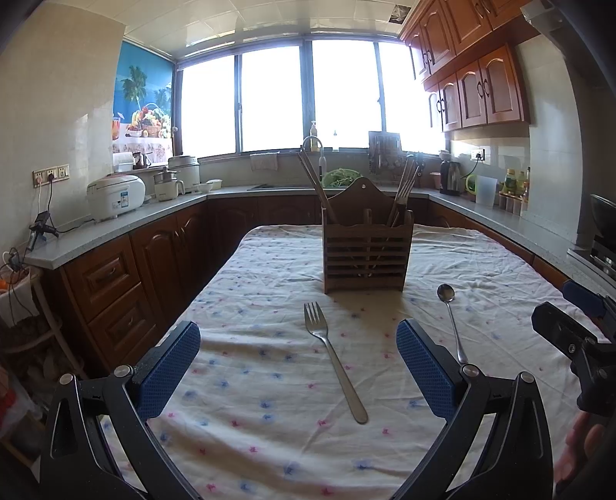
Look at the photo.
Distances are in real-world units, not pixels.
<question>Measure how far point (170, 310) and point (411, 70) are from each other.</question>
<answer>2.49 m.</answer>
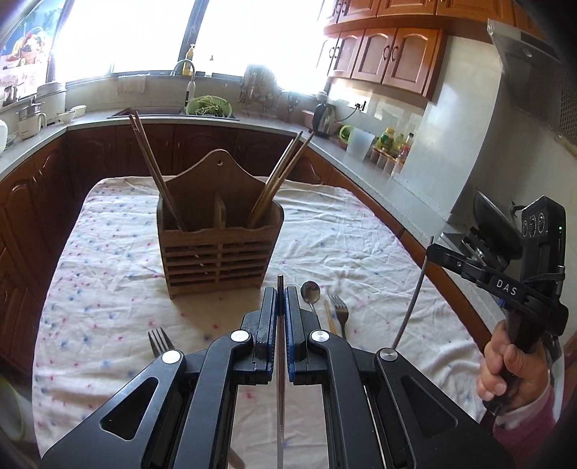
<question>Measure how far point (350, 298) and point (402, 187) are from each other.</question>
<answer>0.78 m.</answer>
